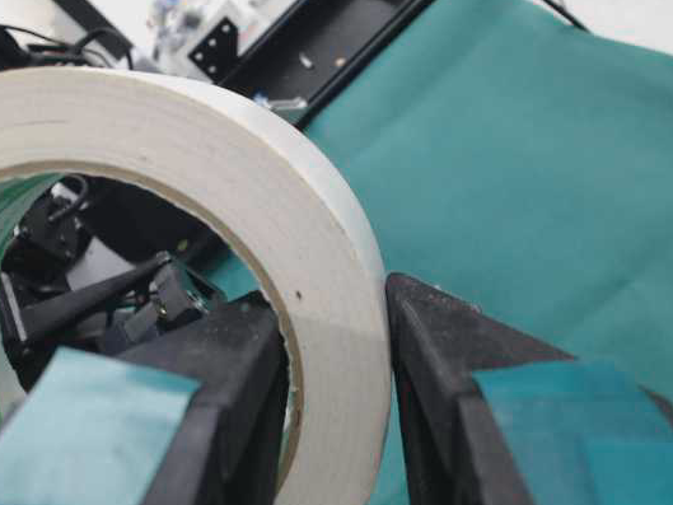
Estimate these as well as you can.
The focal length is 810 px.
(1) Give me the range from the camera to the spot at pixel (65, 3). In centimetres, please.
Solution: I'd say 315.4cm.
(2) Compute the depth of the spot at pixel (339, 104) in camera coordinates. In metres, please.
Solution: Estimated at 0.657m.
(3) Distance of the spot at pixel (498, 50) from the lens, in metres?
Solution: Roughly 0.577m from the viewpoint.
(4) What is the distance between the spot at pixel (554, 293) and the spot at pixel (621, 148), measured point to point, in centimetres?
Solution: About 9.7cm apart.
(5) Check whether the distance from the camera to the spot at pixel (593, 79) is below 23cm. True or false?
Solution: False
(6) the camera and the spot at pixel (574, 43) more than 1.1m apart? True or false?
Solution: False
